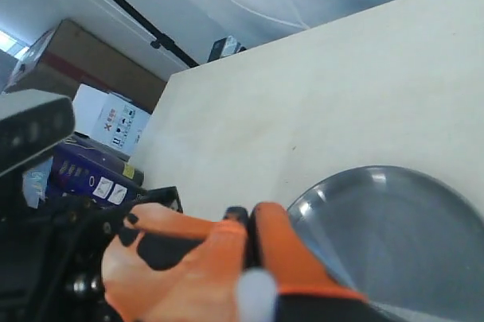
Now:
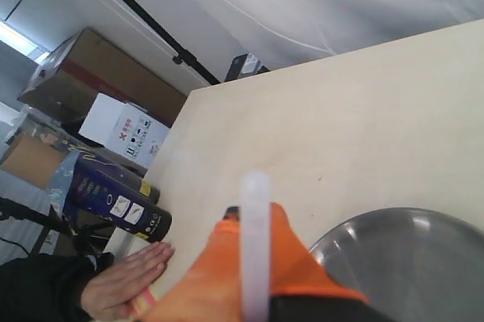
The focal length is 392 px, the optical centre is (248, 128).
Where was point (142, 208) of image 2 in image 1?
[125, 189]
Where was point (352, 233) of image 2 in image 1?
[321, 195]
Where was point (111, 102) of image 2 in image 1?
[94, 93]
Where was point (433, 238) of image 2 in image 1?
[397, 192]
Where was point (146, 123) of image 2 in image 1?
[131, 113]
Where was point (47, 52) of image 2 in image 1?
[27, 46]
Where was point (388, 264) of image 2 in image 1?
[357, 219]
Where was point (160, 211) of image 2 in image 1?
[144, 191]
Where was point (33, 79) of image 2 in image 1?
[13, 75]
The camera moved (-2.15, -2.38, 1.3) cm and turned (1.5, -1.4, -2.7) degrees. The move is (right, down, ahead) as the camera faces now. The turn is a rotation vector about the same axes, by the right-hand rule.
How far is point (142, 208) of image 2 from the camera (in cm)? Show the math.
In image 1: (125, 189)
Lens distortion: small
With the camera's turn undone = (125, 189) rotated by (-1.5, 1.4, 2.7) degrees = (132, 193)
Parallax in y = 193 - 208 = -15 px
Pixels from centre = 193 - 128 = 65 px
Depth = (focal length * move down - pixels from centre * move ahead) / parallax = (392 * (-2.38) - 65 * 1.3) / (-15) = (-932.96 - 84.5) / (-15) = -1017.46 / (-15) = 67.8 cm
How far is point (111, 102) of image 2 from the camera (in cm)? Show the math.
In image 1: (94, 93)
Lens distortion: small
With the camera's turn undone = (94, 93) rotated by (-1.5, 1.4, 2.7) degrees = (107, 97)
Parallax in y = 97 - 102 = -5 px, too small to triangulate
Estimated depth ~ 158.1 cm
